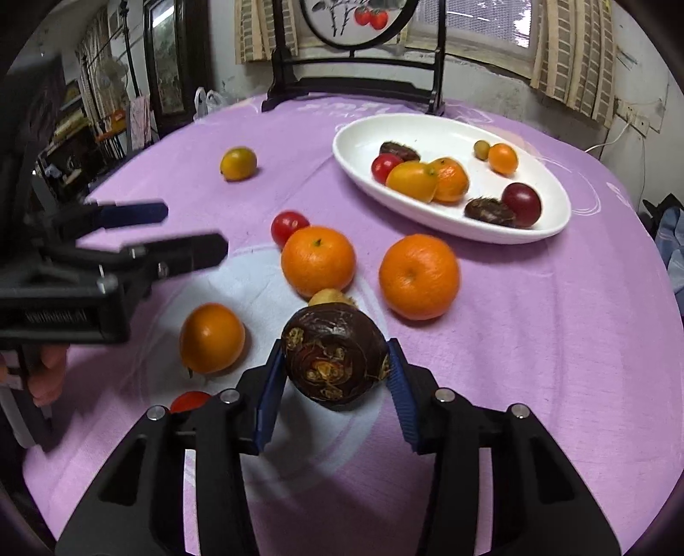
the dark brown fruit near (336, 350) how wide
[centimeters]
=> About 4.2 cm, judging by the image.
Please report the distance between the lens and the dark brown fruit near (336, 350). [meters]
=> It's about 0.096 m away.
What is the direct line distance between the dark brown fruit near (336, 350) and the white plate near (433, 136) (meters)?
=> Just about 0.325 m.
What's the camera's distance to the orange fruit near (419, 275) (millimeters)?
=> It's about 123 mm away.
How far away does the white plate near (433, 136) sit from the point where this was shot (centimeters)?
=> The depth is 29.9 cm.
